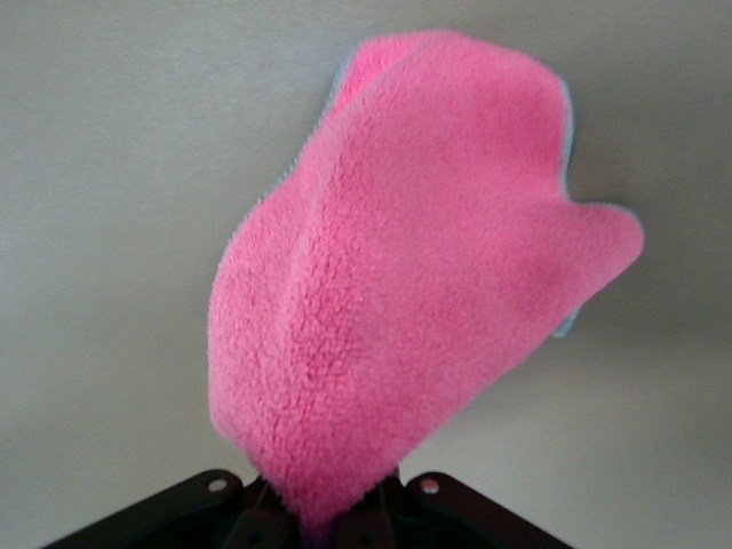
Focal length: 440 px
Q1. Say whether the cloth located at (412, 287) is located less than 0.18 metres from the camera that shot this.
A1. Yes.

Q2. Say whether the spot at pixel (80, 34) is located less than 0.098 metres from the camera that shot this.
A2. No.

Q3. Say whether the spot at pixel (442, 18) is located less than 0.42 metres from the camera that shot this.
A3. Yes.

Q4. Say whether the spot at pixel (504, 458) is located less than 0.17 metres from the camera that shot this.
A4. No.

